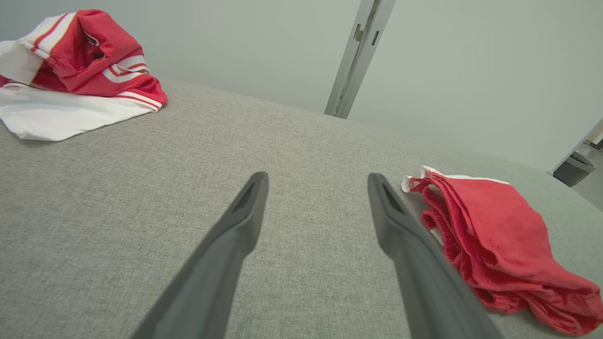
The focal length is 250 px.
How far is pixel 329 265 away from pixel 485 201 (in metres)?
0.167

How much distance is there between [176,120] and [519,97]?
981 millimetres

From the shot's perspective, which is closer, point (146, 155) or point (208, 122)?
point (146, 155)

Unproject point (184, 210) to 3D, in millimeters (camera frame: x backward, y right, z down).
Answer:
(-203, -94, 33)

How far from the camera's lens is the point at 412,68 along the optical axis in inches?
26.92

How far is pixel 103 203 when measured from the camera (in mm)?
191

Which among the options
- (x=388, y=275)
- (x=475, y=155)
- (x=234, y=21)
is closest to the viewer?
(x=388, y=275)

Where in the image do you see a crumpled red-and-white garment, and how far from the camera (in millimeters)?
(82, 58), 261 millimeters

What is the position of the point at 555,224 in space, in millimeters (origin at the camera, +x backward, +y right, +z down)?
(-336, 375, 82)

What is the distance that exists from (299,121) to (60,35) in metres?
0.285

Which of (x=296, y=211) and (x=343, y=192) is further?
(x=343, y=192)

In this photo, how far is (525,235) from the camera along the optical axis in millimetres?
222

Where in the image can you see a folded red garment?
(498, 246)

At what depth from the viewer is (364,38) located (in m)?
0.638

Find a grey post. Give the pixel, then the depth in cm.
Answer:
(359, 53), 66.2 cm

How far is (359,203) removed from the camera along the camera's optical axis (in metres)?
0.258

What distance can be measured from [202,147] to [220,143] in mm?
20

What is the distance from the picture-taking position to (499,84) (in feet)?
2.365

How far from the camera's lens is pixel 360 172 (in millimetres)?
305

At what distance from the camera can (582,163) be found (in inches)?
36.69
